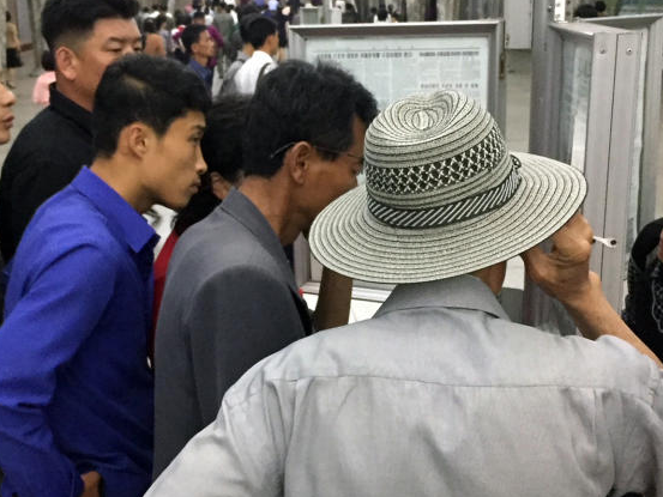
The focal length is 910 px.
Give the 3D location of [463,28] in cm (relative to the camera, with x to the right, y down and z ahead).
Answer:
(38, -64, 266)

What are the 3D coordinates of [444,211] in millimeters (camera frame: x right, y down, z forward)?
(138, -46, 1121)

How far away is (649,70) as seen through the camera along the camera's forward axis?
81.0 inches

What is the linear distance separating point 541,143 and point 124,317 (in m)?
1.30

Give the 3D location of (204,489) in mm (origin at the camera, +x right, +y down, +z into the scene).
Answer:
(-145, 273, 1031)

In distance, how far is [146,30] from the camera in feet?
29.5

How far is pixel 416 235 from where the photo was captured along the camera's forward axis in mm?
1132

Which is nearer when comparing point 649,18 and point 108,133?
point 108,133

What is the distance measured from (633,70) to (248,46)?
537 cm

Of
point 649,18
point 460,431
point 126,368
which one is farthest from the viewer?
point 649,18

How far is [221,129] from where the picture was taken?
76.1 inches

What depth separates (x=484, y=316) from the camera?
1120 millimetres

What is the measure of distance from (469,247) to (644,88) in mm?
1171

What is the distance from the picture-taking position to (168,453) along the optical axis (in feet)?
4.80

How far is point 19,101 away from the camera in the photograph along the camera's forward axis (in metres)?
15.5

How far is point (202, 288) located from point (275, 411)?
0.31 meters

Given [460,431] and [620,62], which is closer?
[460,431]

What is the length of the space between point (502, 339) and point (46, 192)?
1.56 m

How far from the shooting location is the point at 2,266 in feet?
6.46

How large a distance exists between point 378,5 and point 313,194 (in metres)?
32.7

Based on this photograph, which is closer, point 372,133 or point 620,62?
point 372,133

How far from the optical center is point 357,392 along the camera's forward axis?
1058mm

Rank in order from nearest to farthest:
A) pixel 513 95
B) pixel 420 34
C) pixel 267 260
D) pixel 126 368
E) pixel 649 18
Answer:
pixel 267 260 → pixel 126 368 → pixel 649 18 → pixel 420 34 → pixel 513 95
